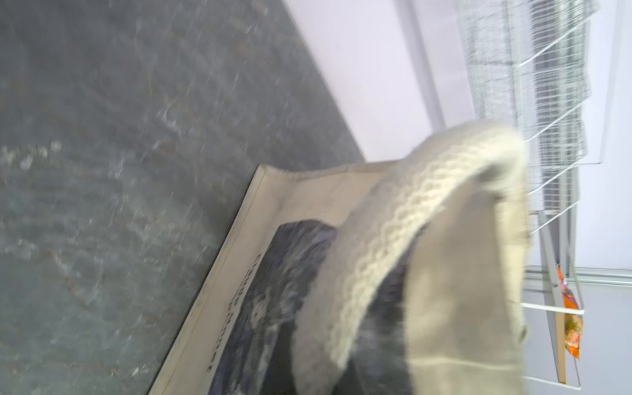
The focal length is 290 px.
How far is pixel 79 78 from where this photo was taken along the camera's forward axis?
23.2cm

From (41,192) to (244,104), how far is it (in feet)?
0.78

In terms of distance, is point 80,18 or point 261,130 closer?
point 80,18

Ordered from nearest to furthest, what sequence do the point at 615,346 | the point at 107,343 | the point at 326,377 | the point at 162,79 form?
the point at 326,377 → the point at 107,343 → the point at 162,79 → the point at 615,346

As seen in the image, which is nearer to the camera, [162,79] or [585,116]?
[162,79]

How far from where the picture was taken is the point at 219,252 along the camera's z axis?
33.9cm

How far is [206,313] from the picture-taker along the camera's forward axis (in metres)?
0.30

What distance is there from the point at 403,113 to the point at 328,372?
0.63 m

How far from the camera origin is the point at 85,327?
0.23 meters

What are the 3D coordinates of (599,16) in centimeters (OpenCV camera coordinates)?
(37.7, -22.7, 38.6)

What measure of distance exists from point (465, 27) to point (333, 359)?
550mm

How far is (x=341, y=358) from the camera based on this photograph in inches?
2.94

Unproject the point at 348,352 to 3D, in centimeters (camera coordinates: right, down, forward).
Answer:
(0.8, 3.5, 7.5)

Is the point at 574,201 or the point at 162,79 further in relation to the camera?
the point at 574,201

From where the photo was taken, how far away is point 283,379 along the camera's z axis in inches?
2.85

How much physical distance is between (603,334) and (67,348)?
1.08 metres

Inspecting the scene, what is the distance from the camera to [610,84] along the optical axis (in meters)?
0.45

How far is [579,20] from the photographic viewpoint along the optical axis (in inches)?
15.58

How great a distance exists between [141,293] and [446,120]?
61.0 centimetres

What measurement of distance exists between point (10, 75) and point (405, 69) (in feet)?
1.82

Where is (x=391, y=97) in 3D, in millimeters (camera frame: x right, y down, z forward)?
(160, -200, 612)

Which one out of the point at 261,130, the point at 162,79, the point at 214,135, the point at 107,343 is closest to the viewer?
the point at 107,343

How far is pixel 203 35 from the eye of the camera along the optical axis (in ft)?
1.11
